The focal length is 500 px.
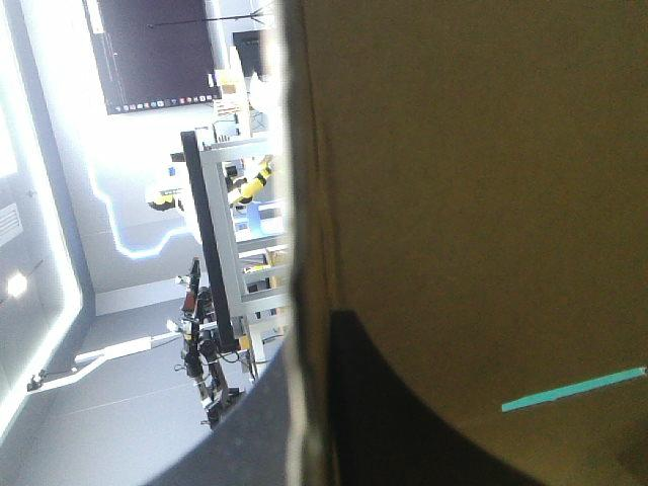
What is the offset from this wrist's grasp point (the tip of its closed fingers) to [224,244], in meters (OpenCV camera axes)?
(-0.385, 0.075, 1.886)

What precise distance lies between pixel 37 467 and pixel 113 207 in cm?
282.6

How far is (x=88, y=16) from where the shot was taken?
5.30m

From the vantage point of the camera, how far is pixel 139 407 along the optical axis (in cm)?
467.6

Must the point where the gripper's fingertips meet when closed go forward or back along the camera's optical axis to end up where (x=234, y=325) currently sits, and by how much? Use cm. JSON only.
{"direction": "forward", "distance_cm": 200.6}

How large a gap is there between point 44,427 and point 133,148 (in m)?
2.99

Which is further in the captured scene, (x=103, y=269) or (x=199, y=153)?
(x=103, y=269)

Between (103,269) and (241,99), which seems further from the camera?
(103,269)

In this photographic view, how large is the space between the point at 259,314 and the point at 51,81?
15.100 feet

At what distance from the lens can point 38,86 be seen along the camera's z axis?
5.42m

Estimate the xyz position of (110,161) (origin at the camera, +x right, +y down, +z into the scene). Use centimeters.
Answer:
(-240.2, -65.2, 579.5)

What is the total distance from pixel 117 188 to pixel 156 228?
639 mm

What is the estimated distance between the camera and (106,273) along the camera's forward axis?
617.8 cm

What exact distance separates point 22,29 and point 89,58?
0.66 meters

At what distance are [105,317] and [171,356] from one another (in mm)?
1177

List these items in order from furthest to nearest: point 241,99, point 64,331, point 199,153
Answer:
point 64,331 → point 241,99 → point 199,153

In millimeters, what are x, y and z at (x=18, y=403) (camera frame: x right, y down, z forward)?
(-2693, 1661, 4526)

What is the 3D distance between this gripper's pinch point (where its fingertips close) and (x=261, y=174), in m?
3.48

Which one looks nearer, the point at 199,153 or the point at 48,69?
the point at 199,153

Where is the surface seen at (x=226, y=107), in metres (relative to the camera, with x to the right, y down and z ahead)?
(-0.694, -0.820, 3.722)

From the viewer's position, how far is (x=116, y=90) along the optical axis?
5602 millimetres

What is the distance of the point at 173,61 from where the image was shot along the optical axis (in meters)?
5.65

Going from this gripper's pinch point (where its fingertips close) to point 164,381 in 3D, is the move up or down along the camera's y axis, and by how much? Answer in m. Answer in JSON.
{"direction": "down", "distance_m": 1.580}

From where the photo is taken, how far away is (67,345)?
533.9 centimetres

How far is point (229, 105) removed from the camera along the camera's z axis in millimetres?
3673

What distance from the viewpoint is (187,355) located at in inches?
87.42

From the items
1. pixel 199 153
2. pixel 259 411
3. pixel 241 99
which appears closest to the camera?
pixel 259 411
